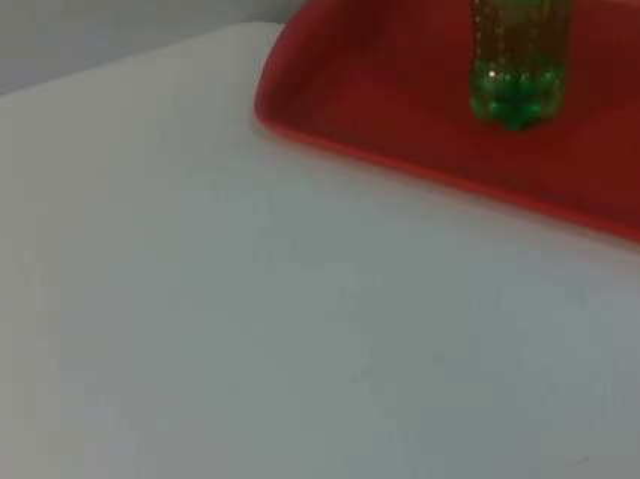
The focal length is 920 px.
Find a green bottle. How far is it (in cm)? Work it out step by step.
Position in the image: (520, 11)
Opposite edges: (475, 51), (567, 52)
Span in pixels = √((567 − 475)² + (52 − 51)²) = 92 px
Actual span ≈ 5.8 cm
Distance from the camera = focal length × actual span ÷ span in pixels = 920 × 5.8 ÷ 92 = 58.0 cm
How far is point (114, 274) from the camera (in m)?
0.574
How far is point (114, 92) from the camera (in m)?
0.700
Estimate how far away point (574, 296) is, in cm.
52.3
